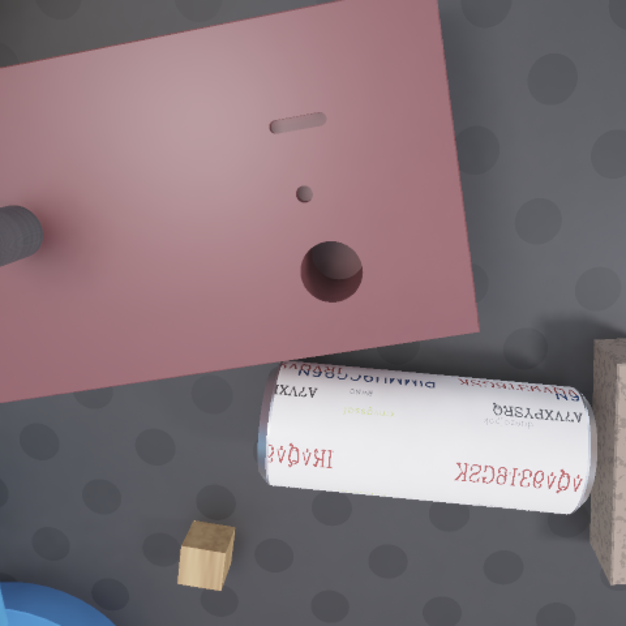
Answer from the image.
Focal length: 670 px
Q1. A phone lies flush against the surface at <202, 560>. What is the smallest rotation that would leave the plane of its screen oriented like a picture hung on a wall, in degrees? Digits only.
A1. 90

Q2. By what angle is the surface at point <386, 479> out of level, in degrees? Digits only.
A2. 19

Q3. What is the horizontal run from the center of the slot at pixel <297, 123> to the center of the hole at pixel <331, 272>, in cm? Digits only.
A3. 5

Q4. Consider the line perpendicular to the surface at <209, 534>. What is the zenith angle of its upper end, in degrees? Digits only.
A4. 90

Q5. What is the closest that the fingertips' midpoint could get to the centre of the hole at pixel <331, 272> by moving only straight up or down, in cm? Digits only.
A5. 2

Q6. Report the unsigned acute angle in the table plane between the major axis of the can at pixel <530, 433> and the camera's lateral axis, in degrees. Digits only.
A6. 4

